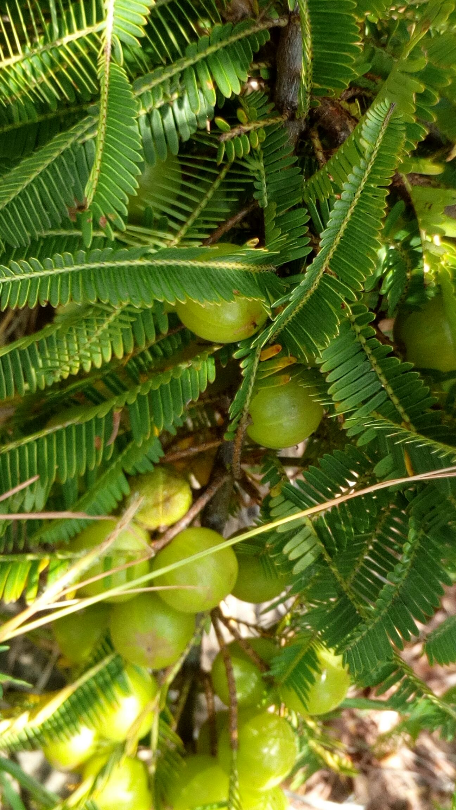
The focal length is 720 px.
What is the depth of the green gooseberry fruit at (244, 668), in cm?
23.5
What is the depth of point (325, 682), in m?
0.22
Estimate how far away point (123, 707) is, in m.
0.23
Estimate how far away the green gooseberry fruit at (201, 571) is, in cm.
20.2
